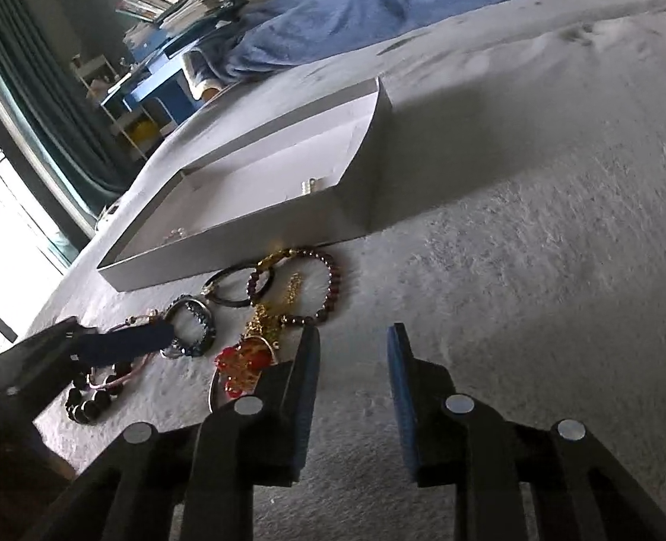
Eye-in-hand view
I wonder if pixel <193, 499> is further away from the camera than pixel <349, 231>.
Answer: No
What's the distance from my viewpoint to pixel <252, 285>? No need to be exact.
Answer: Approx. 217 mm
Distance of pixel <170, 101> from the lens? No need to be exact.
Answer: Approx. 1813 mm
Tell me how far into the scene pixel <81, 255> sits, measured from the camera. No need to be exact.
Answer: Approx. 560 mm
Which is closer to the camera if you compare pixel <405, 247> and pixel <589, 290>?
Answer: Pixel <589, 290>
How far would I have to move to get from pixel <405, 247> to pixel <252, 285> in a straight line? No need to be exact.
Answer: Approx. 94 mm
